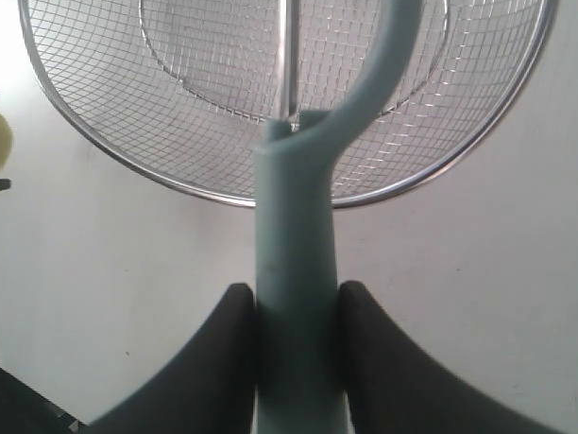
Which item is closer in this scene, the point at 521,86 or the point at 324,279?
the point at 324,279

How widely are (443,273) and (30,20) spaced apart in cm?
30.4

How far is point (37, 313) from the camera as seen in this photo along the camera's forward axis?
435 millimetres

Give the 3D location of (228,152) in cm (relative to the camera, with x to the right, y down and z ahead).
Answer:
(-4.1, -4.3, 31.0)

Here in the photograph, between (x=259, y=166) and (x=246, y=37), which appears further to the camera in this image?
(x=246, y=37)

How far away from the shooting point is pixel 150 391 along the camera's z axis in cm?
7.5

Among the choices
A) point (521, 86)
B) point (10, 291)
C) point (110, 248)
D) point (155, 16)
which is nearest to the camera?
point (521, 86)

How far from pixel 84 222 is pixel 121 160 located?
5.60 inches

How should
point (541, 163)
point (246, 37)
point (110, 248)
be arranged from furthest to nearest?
point (110, 248) → point (246, 37) → point (541, 163)

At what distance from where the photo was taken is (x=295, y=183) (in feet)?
0.347

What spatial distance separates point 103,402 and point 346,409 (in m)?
0.357

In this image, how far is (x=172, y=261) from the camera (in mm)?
351

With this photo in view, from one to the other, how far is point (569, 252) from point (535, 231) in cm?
1.8

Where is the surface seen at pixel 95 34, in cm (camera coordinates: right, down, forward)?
(-13.9, -13.2, 33.3)

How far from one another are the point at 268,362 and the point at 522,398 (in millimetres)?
198

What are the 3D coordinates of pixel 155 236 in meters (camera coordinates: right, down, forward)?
(-0.102, 0.015, 0.356)

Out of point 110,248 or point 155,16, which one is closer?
point 155,16

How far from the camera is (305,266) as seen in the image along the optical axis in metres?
0.108

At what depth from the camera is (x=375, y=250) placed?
0.276 m

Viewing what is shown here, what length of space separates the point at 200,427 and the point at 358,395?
0.126 ft

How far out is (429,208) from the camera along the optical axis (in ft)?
0.847

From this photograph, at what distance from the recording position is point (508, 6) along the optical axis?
22.3cm

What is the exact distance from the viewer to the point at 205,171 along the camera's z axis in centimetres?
32.3
